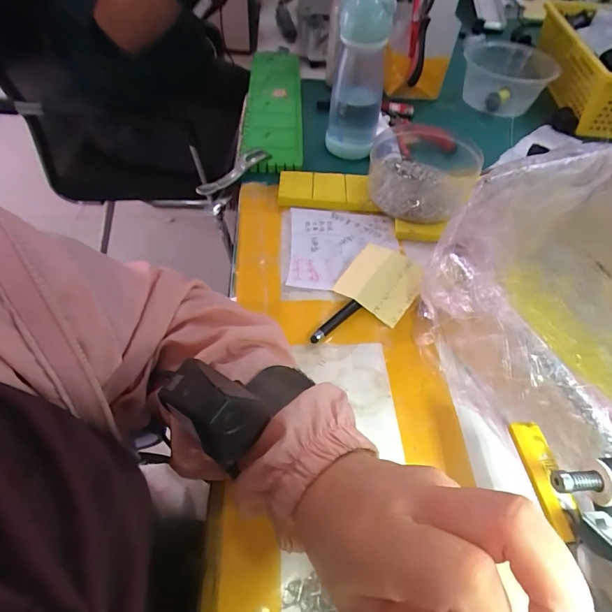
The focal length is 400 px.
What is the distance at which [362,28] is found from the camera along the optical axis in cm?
49.5

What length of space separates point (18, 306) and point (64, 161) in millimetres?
1349

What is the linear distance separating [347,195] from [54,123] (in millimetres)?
1151

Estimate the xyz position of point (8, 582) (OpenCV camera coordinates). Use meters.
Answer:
(-0.122, 0.113, 0.164)

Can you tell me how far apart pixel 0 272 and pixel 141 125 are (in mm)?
1083

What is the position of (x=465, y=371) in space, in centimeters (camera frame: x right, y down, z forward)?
(12.8, 5.3, 32.2)

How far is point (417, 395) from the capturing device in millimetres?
338

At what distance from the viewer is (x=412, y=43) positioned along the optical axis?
0.666 meters

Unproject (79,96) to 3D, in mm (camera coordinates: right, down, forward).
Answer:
(-636, -589, 1126)

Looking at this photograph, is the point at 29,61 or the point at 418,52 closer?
the point at 418,52

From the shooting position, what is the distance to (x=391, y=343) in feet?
1.193

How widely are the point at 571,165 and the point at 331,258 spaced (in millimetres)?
223

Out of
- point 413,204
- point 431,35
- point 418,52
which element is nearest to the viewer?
point 413,204

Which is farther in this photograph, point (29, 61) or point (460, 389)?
point (29, 61)

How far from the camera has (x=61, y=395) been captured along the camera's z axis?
0.223m

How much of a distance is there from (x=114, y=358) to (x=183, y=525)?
0.235 meters

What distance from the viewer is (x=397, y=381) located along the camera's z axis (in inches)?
13.64

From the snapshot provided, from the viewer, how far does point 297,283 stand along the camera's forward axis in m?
0.410

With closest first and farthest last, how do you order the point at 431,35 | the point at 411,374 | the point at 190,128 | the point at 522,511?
the point at 522,511 < the point at 411,374 < the point at 431,35 < the point at 190,128

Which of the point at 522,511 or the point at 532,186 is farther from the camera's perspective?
the point at 532,186

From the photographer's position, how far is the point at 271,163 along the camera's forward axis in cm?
55.1

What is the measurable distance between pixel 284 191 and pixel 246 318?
0.262m

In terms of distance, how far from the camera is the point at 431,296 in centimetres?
33.9
